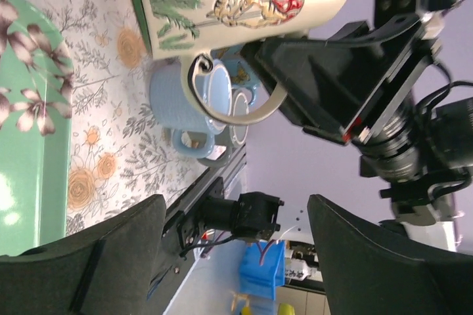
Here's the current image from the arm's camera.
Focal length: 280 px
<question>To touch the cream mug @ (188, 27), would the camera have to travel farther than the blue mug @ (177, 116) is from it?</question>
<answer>No.</answer>
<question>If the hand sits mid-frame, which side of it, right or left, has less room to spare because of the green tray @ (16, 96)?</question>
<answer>Left.</answer>
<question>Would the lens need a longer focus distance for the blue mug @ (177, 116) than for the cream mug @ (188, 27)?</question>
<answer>Yes.</answer>
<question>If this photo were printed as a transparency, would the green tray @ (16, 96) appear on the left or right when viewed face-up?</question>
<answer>Left.</answer>
